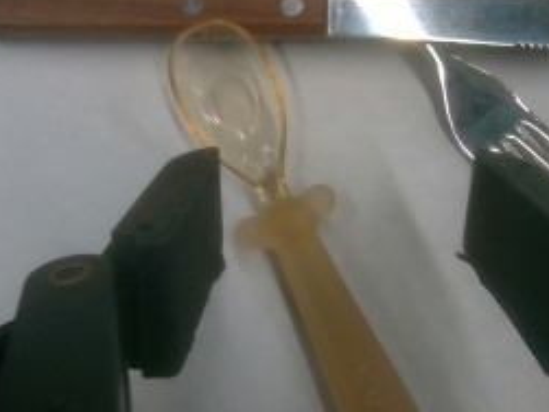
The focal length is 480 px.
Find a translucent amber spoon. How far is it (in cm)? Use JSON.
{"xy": [226, 86], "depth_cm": 13.8}
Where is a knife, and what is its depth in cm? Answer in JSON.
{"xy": [27, 9], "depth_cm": 13.2}
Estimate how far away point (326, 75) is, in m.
0.14
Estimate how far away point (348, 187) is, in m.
0.13
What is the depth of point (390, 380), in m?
0.11
